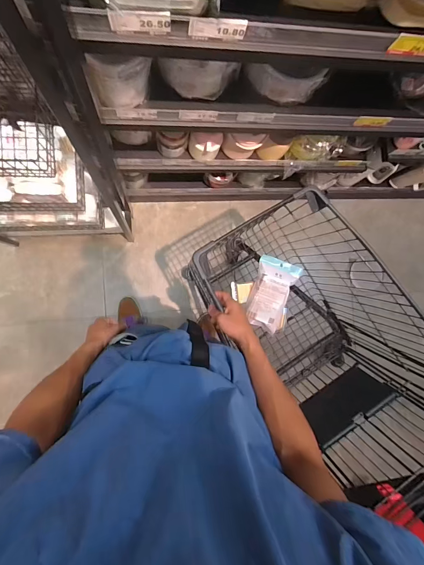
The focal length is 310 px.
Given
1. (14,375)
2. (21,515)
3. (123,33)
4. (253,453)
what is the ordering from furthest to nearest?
(14,375), (123,33), (253,453), (21,515)

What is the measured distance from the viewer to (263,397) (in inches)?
21.05

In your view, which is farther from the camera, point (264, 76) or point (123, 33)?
point (264, 76)

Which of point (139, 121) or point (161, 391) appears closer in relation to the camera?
point (161, 391)

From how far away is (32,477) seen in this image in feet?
0.881

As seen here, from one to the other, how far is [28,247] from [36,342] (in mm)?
388

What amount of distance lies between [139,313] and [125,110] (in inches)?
31.62

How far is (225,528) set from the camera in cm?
24.6

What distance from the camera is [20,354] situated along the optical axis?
124.2 cm

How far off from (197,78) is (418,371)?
901 mm

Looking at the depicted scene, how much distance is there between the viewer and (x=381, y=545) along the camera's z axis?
0.278 meters

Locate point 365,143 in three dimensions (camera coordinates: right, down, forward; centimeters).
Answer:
(50.8, -46.0, 102.0)

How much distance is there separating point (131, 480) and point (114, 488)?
18mm

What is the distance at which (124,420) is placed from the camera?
14.94 inches

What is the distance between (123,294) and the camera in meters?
1.325

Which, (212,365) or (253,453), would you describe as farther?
(212,365)

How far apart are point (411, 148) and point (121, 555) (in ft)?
3.857

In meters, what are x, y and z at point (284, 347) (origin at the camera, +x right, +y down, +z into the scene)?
(0.245, 0.220, 1.051)

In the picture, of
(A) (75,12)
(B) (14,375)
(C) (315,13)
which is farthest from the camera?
(B) (14,375)

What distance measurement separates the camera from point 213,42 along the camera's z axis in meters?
0.511

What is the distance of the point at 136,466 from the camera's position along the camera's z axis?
0.306 m

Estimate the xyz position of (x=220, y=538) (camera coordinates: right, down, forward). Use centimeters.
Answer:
(0.6, 19.3, 23.4)

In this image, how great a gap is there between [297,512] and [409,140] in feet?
3.526
